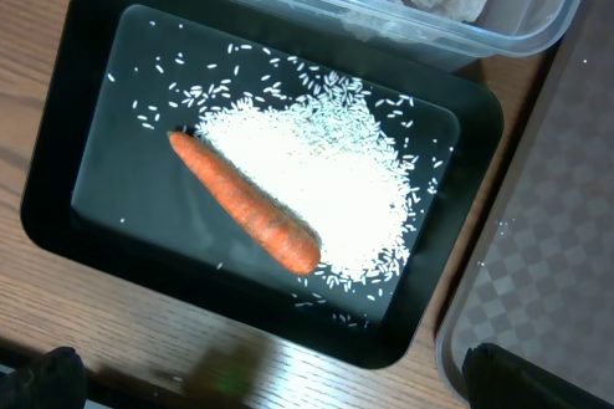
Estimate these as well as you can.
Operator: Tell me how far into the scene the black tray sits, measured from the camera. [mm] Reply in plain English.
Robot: Its depth is about 304mm.
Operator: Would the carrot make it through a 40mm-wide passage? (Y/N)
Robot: Y.
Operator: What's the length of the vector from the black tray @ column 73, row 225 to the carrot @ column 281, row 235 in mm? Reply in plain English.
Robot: Around 161mm, point to point.
